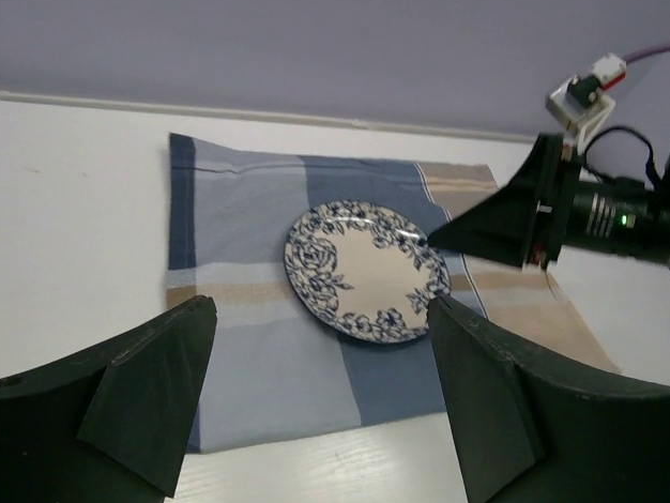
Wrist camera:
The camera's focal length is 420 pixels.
What is the Euclidean distance between the surface at <527, 248> and the surface at <591, 220>? Round it. -> Approximately 2 in.
Compute the depth of the surface at <355, 254> in camera coordinates. Round it. -> Roughly 21 in.
Estimate how far from the lens the surface at <591, 220> is. Round it. -> 12 in, roughly.
Which is at a greater distance from the camera, the surface at <484, 127> or the surface at <150, 445>? -> The surface at <484, 127>.
Is the surface at <416, 376> nearer the camera than the surface at <527, 248>, or is it the reverse? -> The nearer one is the surface at <527, 248>.
What is the distance between the surface at <416, 376> and the surface at <150, 445>, measured point to point? Round it. -> Just about 16 in.
